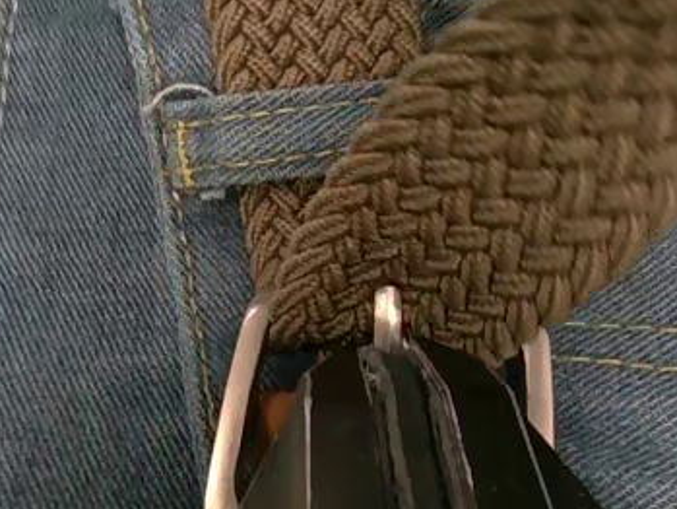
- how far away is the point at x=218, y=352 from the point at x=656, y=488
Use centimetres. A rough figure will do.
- 6 centimetres
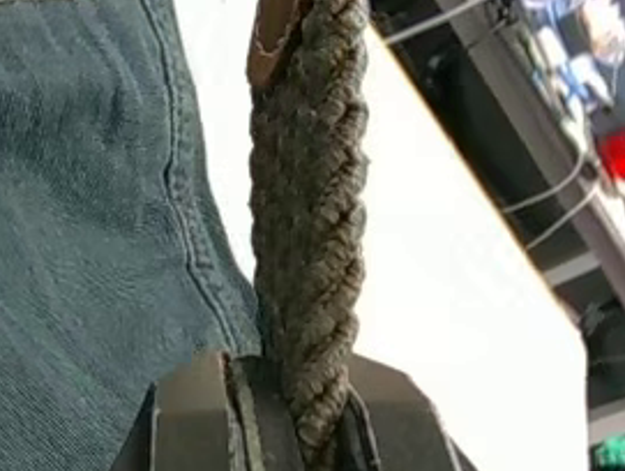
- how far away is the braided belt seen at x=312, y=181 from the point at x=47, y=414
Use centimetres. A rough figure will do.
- 15 centimetres
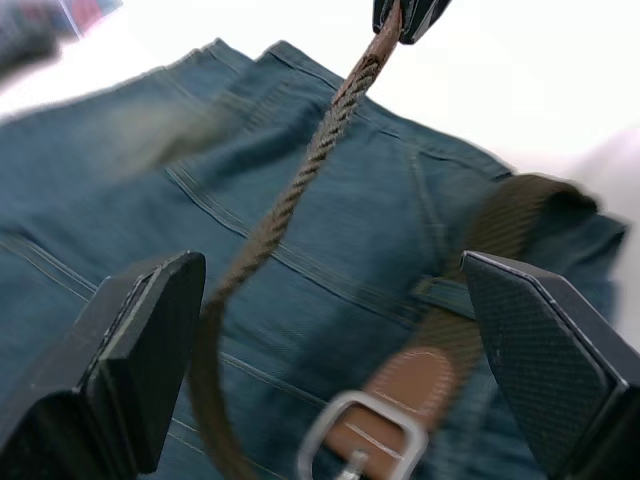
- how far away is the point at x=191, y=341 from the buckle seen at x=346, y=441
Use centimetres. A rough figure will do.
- 8 centimetres
